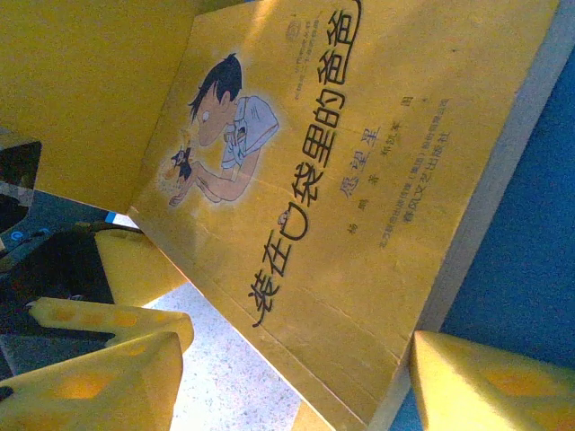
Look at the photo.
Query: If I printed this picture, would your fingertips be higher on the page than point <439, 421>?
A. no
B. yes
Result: B
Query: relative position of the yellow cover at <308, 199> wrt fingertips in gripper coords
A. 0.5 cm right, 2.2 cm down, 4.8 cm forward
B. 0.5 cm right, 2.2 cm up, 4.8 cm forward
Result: B
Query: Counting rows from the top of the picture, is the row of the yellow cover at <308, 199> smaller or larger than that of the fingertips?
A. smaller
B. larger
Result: A
